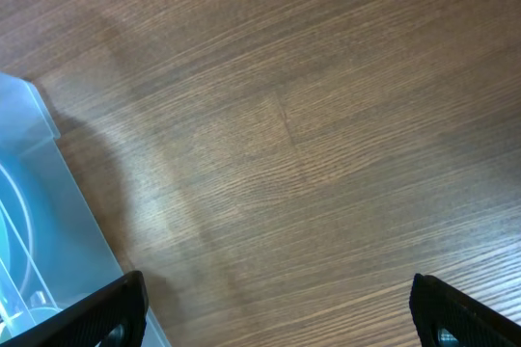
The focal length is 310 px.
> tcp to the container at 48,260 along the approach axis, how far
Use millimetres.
135 millimetres from the fingertips.
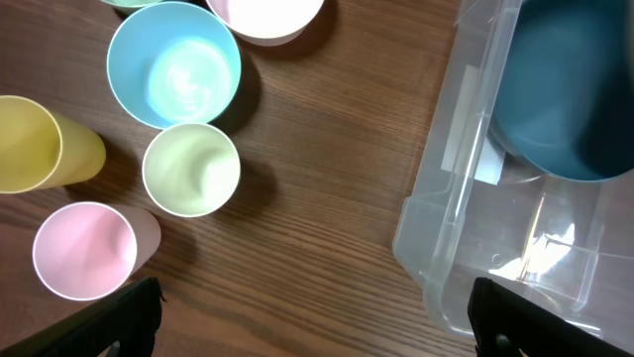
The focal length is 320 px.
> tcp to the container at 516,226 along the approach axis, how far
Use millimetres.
236 millimetres from the fingertips.
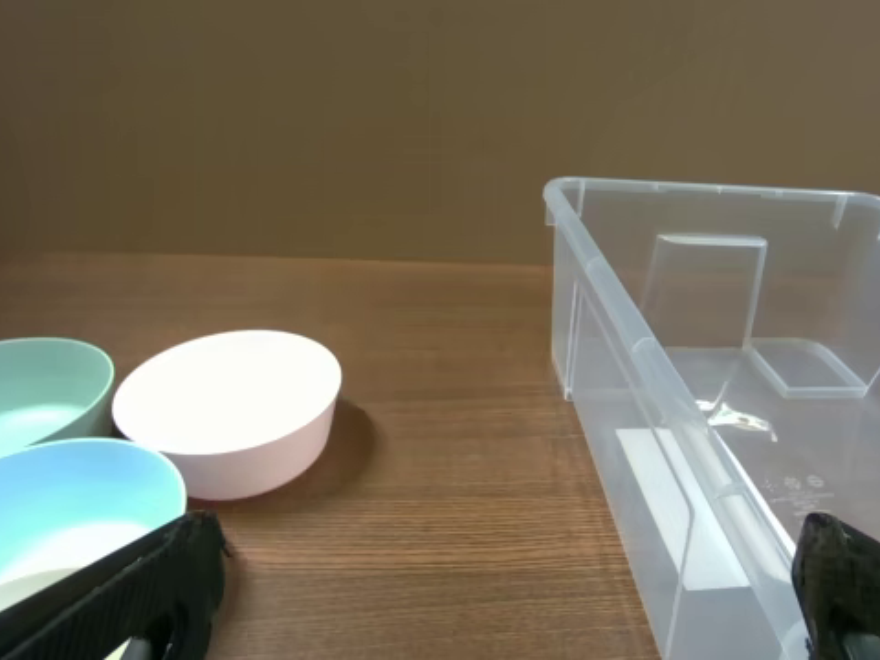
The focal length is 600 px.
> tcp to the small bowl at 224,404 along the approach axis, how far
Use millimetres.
254 millimetres from the fingertips.
